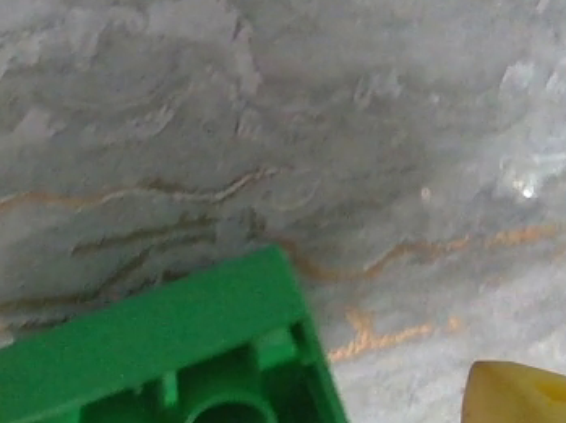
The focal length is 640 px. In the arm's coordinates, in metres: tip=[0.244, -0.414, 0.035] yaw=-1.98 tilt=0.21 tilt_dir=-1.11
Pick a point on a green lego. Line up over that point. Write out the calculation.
Green lego: pixel (171, 418)
Where the gripper would land: (217, 400)
Offset right in the picture ~ -0.007 m
Offset up in the picture ~ -0.001 m
Picture right, in the arm's axes = (cos(yaw), sin(yaw)) = (cos(-1.98), sin(-1.98)) = (-0.398, -0.917)
Picture up, in the arm's axes = (-sin(yaw), cos(yaw)) = (0.917, -0.398)
Move = offset right * picture right + offset up * picture up = -0.007 * (-0.398, -0.917) + (-0.001) * (0.917, -0.398) = (0.002, 0.007) m
New position = tip + move = (0.244, -0.414) + (0.002, 0.007) = (0.246, -0.407) m
Distance to move = sqrt(0.002**2 + 0.007**2) = 0.007 m
Lined up already (within 0.02 m)? 0.007 < 0.02, so yes
